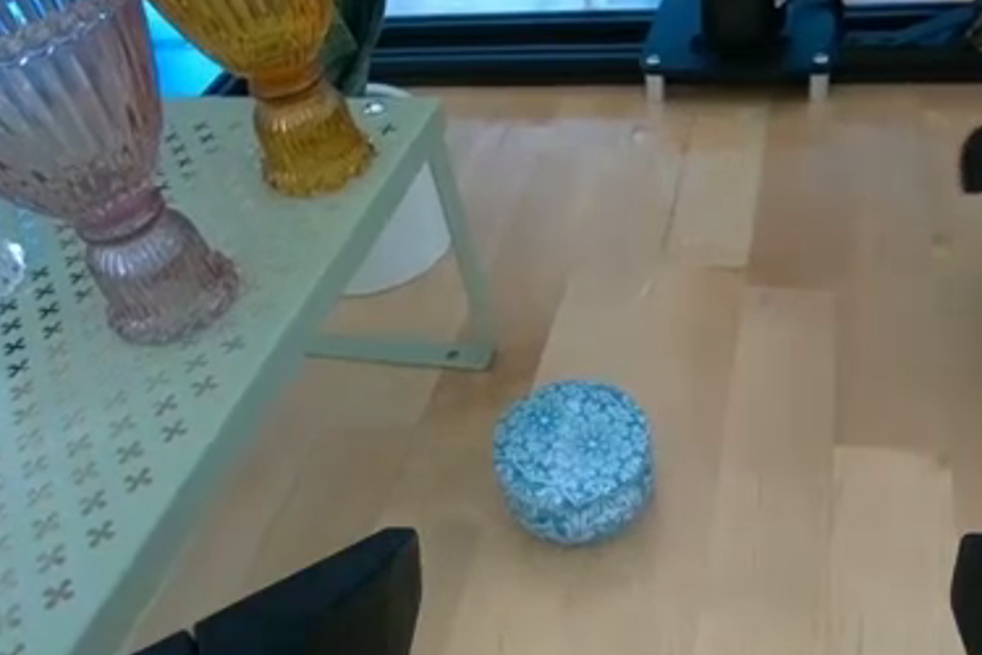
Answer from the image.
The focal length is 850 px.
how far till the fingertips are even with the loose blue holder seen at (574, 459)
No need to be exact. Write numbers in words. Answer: twenty centimetres
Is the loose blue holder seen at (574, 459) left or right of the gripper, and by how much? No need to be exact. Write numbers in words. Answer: left: two centimetres
